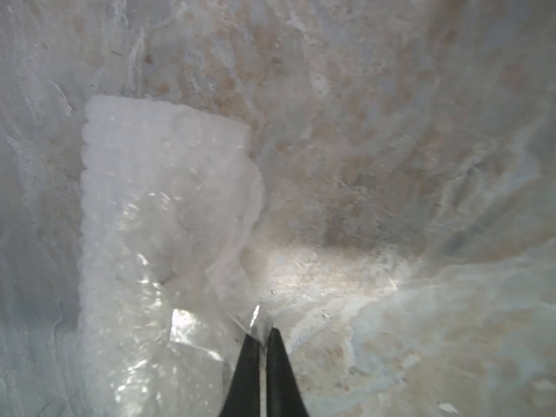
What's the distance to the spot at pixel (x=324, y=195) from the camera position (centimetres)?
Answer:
12.3 cm
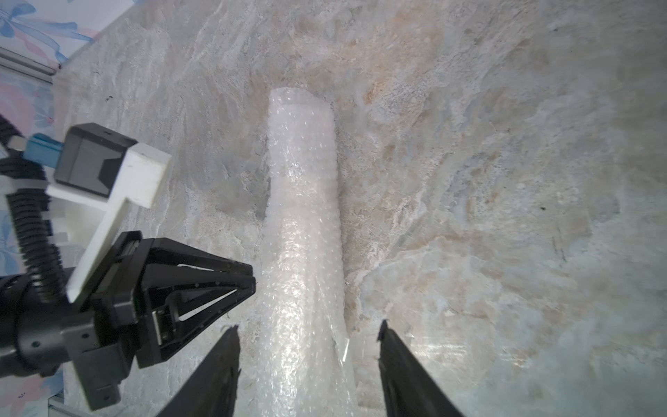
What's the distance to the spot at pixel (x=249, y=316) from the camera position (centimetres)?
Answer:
31.3 cm
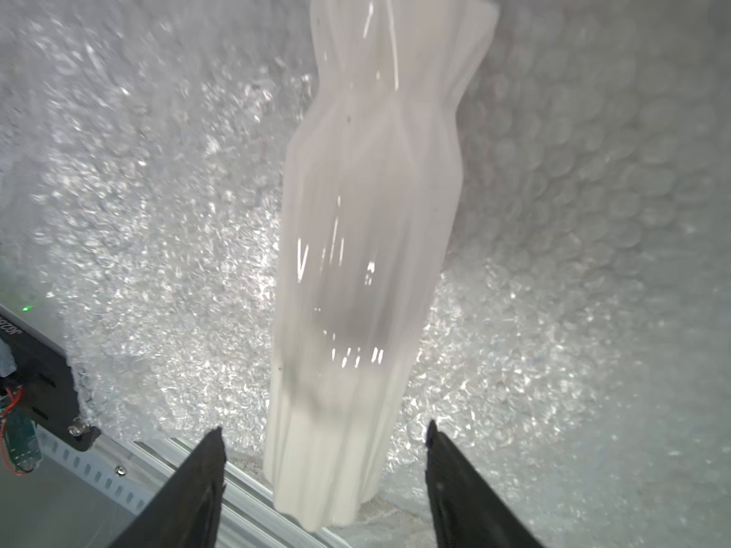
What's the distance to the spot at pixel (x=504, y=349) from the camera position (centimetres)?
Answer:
16.2 cm
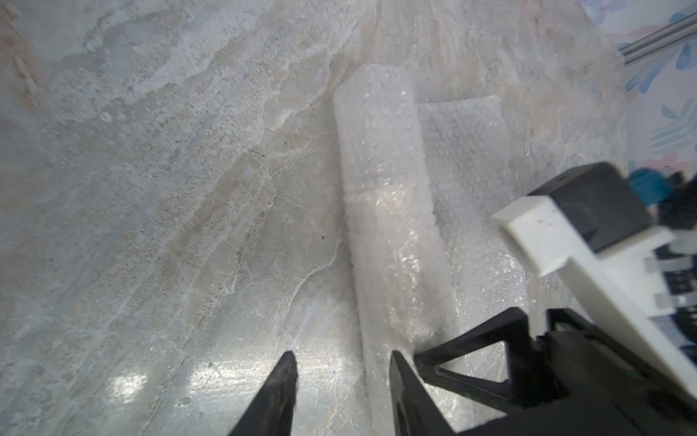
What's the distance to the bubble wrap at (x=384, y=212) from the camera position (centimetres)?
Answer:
18.3 cm
